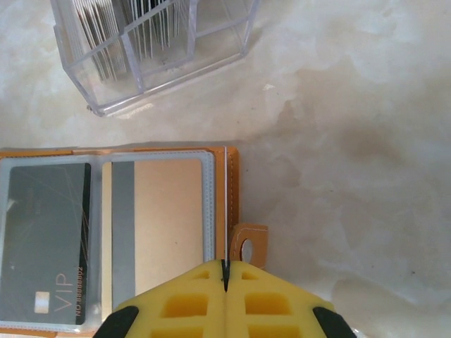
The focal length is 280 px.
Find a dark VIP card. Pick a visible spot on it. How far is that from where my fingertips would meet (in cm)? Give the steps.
Where the fingertips would meet: at (227, 276), depth: about 9.3 cm
Dark VIP card: at (44, 262), depth: about 15.3 cm
Forward = object depth - fingertip depth = 15.3 - 9.3 = 6.0 cm
Right of the fingertips: about -10.1 cm
Down from the fingertips: about 1.5 cm
Total distance = sqrt(forward^2 + right^2 + down^2) = sqrt(6.0^2 + (-10.1)^2 + 1.5^2) = 11.8 cm
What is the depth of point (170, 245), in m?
0.139
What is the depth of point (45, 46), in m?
0.178
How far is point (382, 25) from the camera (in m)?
0.141
